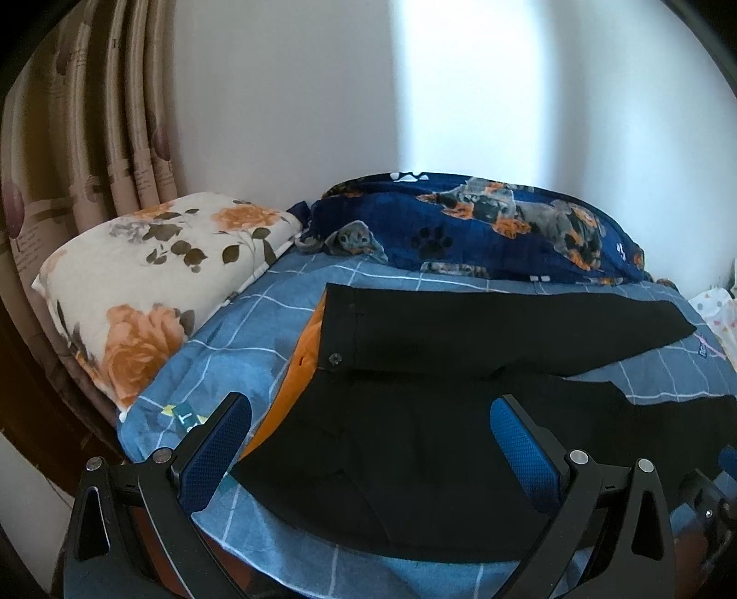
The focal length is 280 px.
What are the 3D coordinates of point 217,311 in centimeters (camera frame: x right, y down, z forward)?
(-28.0, -0.1, 46.6)

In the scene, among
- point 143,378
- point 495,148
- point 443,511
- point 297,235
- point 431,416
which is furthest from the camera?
point 297,235

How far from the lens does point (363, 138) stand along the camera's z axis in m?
0.60

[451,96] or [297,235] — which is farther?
[297,235]

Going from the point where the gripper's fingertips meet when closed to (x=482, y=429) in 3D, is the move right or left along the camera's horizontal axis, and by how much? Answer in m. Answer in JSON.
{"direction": "right", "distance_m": 0.111}

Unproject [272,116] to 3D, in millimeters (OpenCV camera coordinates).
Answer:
(-260, -523, 595)

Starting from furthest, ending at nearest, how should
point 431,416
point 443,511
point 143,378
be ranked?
point 143,378
point 431,416
point 443,511

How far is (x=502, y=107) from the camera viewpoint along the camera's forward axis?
479 millimetres

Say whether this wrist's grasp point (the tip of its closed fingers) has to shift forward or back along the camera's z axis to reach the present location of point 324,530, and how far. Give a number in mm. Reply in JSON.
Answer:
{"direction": "forward", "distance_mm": 48}

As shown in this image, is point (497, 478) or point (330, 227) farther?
point (330, 227)

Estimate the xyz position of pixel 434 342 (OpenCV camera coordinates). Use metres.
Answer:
(0.079, 0.037, 0.342)

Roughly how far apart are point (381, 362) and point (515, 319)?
0.20m

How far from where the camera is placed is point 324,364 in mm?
333

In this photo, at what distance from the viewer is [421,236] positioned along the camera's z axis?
520mm

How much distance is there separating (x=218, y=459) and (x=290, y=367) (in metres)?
0.26

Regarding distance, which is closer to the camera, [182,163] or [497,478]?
[497,478]

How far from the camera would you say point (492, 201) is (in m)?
0.53

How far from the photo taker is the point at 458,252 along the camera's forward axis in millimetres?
508

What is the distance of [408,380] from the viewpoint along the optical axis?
1.008 feet

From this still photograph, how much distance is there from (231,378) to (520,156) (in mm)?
740

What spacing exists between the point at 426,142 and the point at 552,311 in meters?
0.47

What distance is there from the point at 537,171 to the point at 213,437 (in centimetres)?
76.2

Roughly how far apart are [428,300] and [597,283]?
1.417ft

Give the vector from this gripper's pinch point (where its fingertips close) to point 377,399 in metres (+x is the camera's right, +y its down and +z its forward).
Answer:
(0.008, 0.058, 0.162)

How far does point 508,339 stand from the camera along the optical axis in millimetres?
336

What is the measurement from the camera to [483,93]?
470 mm

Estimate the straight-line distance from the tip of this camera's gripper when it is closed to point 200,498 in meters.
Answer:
0.09
